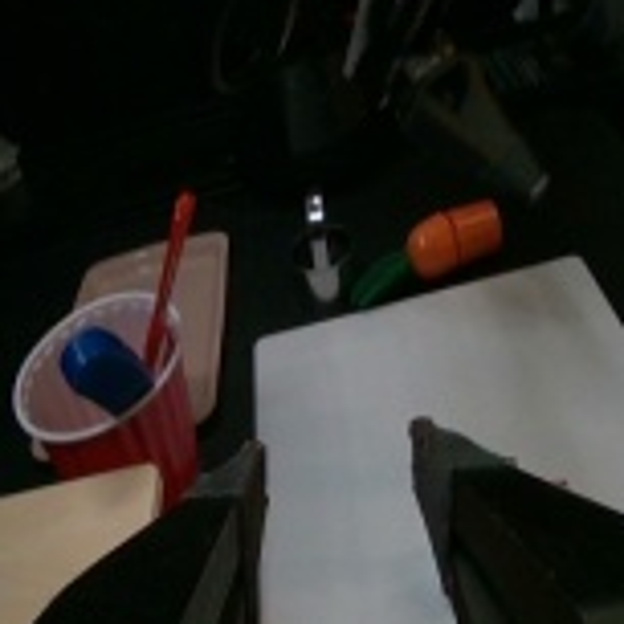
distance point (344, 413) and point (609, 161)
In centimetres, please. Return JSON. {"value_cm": 33.9}
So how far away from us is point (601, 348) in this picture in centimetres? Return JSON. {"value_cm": 45.1}
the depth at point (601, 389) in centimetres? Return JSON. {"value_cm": 42.8}
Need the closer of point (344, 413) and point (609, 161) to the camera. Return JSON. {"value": "point (344, 413)"}
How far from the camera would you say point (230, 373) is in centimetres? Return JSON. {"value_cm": 51.8}
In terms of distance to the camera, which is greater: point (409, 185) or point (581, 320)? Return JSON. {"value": "point (409, 185)"}
